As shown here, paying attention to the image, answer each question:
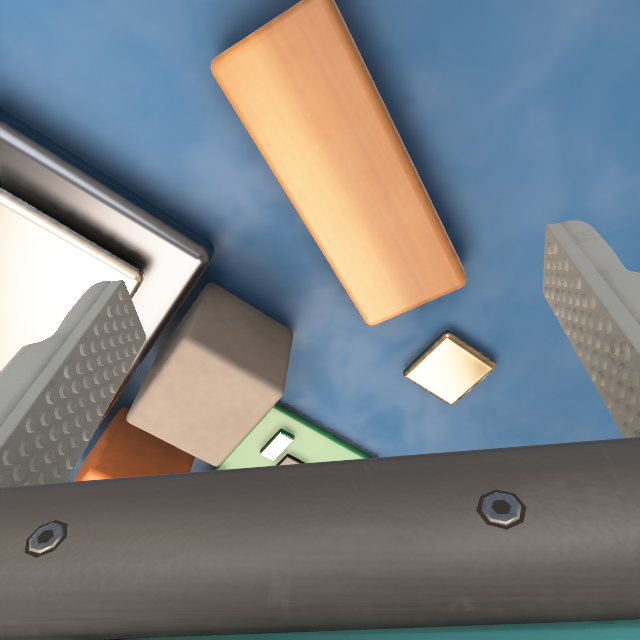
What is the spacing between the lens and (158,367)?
0.250 meters

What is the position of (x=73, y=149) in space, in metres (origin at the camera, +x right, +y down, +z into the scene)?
(-0.105, -0.073, 0.240)

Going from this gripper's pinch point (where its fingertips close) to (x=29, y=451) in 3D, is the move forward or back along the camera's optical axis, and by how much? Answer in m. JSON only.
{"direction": "back", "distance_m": 0.045}

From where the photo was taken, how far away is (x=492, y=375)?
29.3 cm

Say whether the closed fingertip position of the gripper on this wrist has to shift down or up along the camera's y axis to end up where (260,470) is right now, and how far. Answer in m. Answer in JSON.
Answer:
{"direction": "down", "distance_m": 0.027}

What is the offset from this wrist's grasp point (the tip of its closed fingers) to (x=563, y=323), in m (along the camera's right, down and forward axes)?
(0.055, 0.010, -0.019)

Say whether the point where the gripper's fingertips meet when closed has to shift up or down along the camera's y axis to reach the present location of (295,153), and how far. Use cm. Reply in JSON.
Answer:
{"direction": "up", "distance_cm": 5.5}

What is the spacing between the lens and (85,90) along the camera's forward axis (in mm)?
227

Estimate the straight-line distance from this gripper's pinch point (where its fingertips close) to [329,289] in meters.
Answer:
0.118

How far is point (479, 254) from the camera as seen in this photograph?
0.256 m

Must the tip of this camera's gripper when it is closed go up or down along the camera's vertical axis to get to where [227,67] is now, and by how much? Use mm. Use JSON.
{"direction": "up", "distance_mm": 81}

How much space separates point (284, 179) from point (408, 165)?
0.161 ft

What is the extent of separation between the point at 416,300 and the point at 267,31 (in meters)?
0.123

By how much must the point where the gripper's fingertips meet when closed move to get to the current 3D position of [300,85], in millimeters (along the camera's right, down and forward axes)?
(-10, -76, 52)

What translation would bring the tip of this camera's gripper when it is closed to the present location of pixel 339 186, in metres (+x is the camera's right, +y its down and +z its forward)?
(0.005, -0.044, 0.072)

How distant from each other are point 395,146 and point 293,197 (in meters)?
0.045

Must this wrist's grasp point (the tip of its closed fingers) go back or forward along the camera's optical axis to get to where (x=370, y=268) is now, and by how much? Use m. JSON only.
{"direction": "forward", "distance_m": 0.091}

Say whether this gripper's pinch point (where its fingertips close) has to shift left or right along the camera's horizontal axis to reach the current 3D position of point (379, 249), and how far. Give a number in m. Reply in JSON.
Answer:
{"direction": "right", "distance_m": 0.023}

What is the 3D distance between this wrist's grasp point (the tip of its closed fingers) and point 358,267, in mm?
93

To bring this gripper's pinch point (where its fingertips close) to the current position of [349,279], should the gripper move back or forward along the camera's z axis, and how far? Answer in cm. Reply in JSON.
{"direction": "forward", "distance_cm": 9.4}
